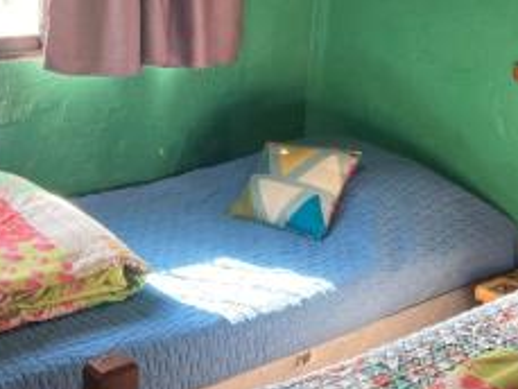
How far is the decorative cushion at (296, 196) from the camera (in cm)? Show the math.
Edges: (232, 211), (360, 153)
Actual span ≈ 41.3 cm
Apparent span = √((360 - 232)² + (211 - 153)²) = 141 px
Focal length ≈ 980 px
Depth = focal length · actual span / apparent span = 980 · 41.3 / 141 = 287.0 cm
